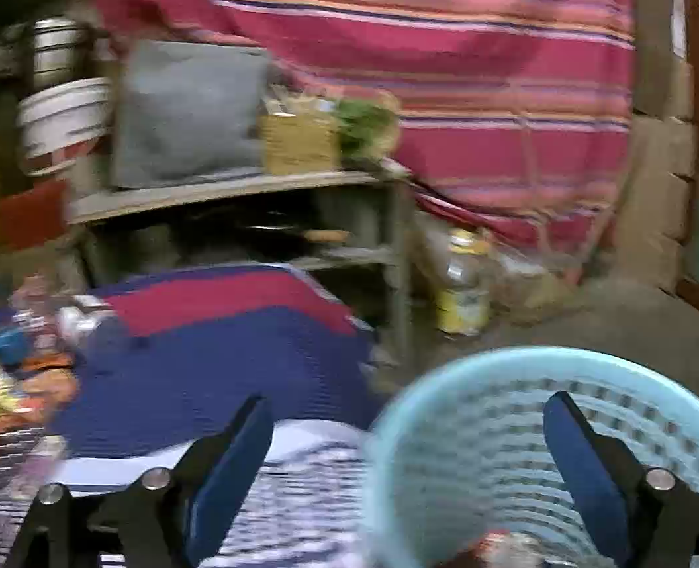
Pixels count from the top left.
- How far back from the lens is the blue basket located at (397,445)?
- 23.3 cm
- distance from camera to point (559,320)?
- 125.0 cm
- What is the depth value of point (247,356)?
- 35.0 cm
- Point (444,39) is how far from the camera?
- 108.0 cm
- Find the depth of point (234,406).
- 29.2 cm
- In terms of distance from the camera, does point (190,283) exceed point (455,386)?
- yes
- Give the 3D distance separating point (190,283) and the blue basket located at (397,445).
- 35.7 cm
